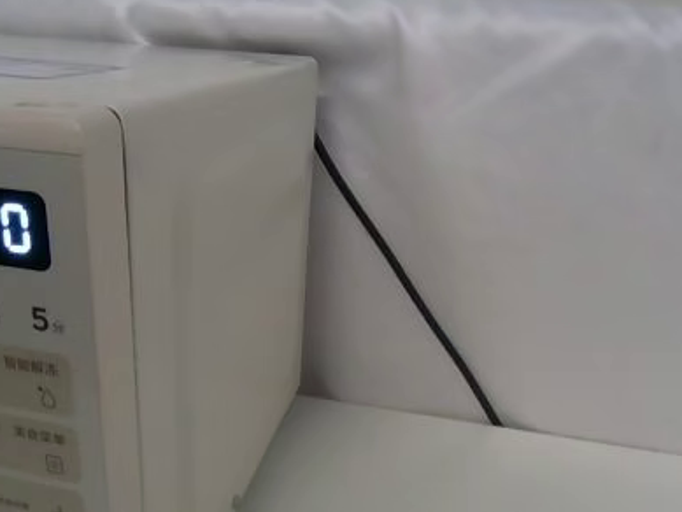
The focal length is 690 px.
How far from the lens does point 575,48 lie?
1.404 ft

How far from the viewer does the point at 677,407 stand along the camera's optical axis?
488mm

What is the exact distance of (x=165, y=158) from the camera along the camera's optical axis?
23.5cm

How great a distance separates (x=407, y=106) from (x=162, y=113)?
255 millimetres

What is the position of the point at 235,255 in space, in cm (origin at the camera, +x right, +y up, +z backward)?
(-4.9, 0.0, -32.4)

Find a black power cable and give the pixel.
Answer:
(402, 279)

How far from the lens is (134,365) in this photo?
229mm

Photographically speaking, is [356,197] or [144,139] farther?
[356,197]

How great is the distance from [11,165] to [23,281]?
3.5 centimetres

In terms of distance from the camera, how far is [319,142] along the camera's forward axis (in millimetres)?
479

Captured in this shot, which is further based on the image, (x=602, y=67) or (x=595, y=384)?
(x=595, y=384)

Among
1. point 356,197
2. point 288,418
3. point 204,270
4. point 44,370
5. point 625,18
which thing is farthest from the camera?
point 288,418

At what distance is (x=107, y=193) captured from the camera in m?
0.20

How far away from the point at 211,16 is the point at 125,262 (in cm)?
29.1

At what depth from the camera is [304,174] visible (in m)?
0.45

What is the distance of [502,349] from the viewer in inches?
19.81

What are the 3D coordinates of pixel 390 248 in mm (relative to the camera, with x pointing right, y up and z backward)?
(34, 5, -494)

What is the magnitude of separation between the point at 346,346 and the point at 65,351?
33.4cm
